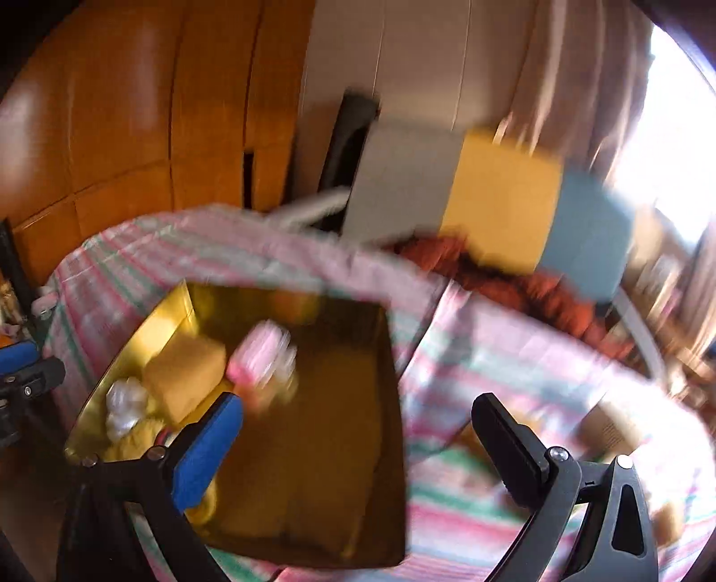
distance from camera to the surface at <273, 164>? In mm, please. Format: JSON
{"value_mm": 1188}

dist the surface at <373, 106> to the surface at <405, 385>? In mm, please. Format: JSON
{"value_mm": 1209}

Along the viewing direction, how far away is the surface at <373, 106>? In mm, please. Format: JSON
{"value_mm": 974}

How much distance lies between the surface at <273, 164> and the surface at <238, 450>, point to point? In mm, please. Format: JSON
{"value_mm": 1345}

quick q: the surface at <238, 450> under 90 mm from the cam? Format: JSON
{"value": false}

